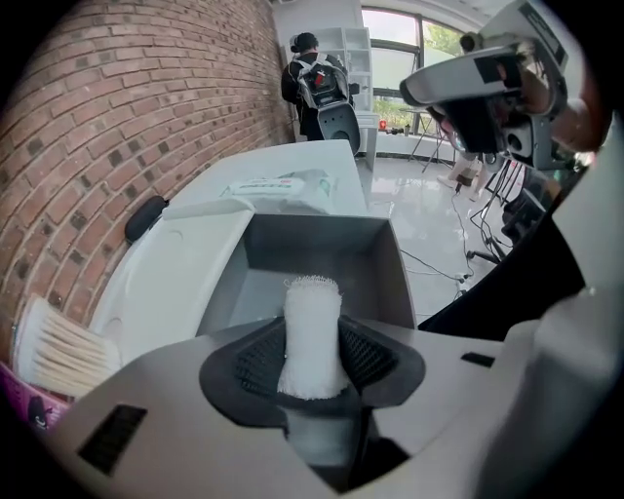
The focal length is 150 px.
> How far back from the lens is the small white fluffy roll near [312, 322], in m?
That's 0.102 meters.
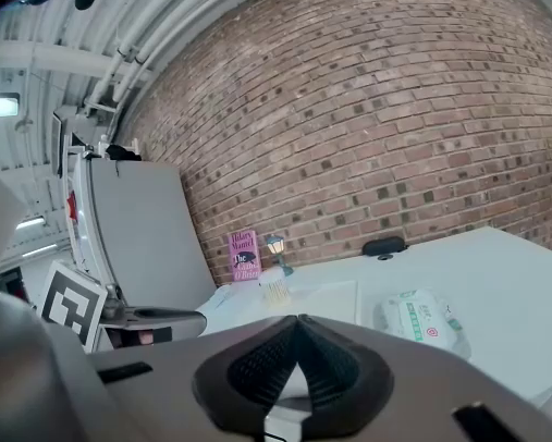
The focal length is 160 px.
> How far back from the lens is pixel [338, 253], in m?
That's 0.669 meters.
